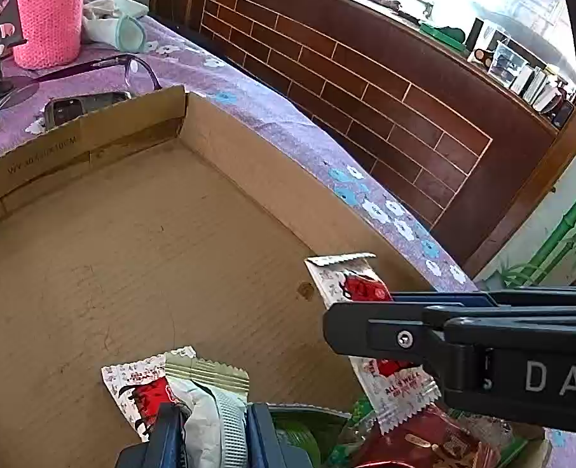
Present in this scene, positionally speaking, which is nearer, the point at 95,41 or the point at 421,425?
the point at 421,425

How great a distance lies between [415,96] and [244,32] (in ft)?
1.768

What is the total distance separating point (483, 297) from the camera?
13.4cm

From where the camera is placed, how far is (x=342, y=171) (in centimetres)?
31.1

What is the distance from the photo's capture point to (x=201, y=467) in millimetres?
91

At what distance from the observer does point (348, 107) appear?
0.905 meters

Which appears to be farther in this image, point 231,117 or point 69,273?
point 231,117

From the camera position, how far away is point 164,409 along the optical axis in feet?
0.335

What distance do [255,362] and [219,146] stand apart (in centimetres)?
13.7

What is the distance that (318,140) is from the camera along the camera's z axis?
344 mm

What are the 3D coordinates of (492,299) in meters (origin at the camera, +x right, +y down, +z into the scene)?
(0.079, 0.021, 0.133)

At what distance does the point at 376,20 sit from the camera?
76.3 cm

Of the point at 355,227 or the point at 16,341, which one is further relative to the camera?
the point at 355,227

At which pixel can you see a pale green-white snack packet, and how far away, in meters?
[213, 446], 0.096 meters

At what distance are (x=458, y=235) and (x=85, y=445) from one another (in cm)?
89.3

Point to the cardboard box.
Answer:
[89,147]

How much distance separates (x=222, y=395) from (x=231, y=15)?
1.198 m

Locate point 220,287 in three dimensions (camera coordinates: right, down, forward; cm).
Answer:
(-3.3, 2.6, 18.9)

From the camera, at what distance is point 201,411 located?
0.101 m
